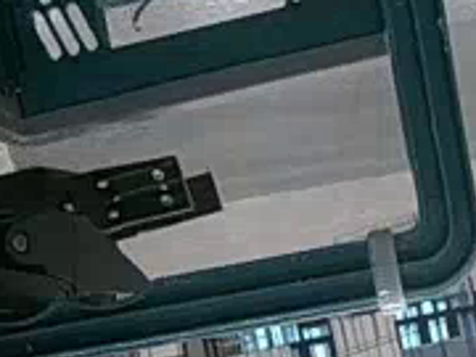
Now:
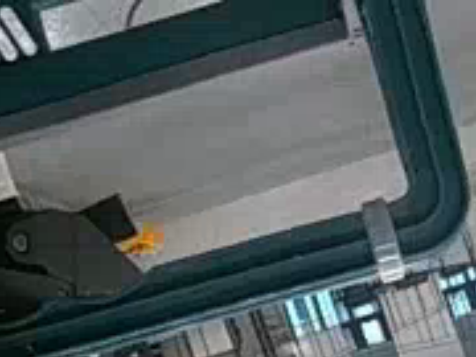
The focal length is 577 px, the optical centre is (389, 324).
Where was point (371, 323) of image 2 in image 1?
[319, 346]
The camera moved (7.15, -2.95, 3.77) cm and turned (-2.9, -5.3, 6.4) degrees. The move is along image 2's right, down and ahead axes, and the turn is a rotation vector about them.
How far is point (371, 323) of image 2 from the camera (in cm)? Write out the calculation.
Same point in image 1: (319, 346)
Lens distortion: small
With the camera's turn undone = (319, 346) rotated by (2.9, 5.3, -6.4) degrees = (374, 321)
Shift in x = 374 - 371 = 3 px, too small to triangulate
Depth ~ 846.4 cm
